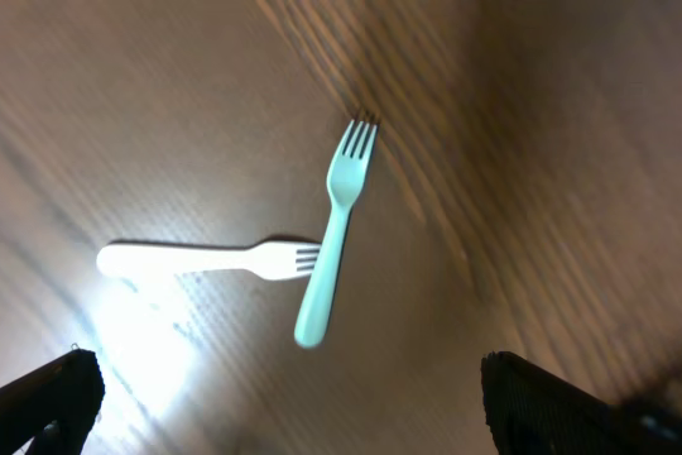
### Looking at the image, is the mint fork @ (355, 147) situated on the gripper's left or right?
I'd say right.

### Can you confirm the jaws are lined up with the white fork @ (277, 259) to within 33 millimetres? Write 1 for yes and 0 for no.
0

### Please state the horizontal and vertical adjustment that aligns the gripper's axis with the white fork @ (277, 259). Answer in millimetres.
It's 7 millimetres to the left and 75 millimetres down in the gripper's frame.

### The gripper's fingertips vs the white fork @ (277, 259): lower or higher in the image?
The gripper's fingertips are lower in the image.

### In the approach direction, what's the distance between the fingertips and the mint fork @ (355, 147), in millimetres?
Approx. 198 millimetres.

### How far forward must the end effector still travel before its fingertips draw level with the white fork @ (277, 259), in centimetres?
I'd say 17.9 centimetres.

